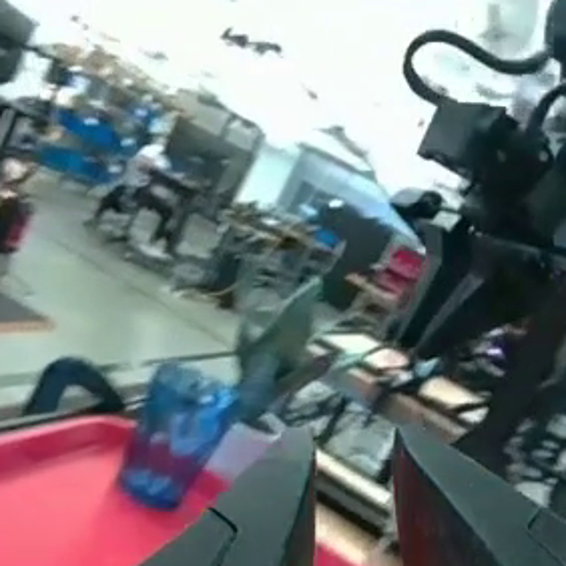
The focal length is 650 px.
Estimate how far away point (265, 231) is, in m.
5.376
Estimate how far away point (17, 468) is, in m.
0.534
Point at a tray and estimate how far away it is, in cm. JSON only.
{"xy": [1, 510], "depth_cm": 47.4}
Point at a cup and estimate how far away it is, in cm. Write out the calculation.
Location: (191, 408)
Opposite edges: (142, 502), (205, 376)
Span in pixels = √((205 − 142)² + (502 − 376)²) = 141 px
Actual span ≈ 12.5 cm
Depth = focal length × actual span ÷ span in pixels = 650 × 12.5 ÷ 141 = 57.6 cm
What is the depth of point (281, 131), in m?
5.370
